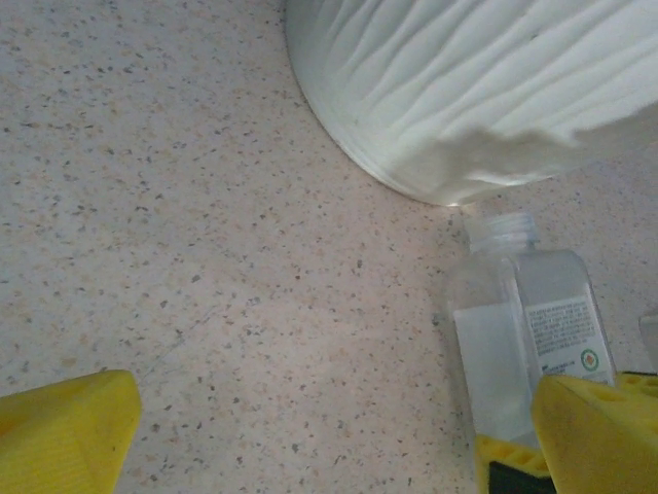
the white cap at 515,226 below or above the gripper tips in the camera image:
above
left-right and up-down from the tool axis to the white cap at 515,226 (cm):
11 right, then 3 down
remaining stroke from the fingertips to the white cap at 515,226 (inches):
6
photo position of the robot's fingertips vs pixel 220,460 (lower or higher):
higher
